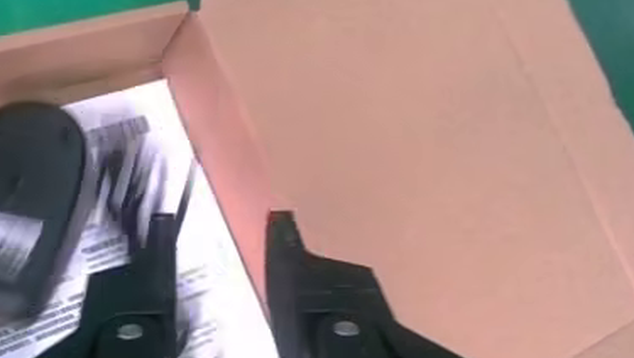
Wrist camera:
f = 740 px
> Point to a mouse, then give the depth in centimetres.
<10, 206>, 28.7 cm
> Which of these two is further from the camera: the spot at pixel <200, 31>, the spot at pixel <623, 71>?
spot at pixel <623, 71>
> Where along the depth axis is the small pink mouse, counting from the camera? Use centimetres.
not visible
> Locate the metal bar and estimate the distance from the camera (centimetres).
not in the image
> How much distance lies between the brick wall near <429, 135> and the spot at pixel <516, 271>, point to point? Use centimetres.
not visible
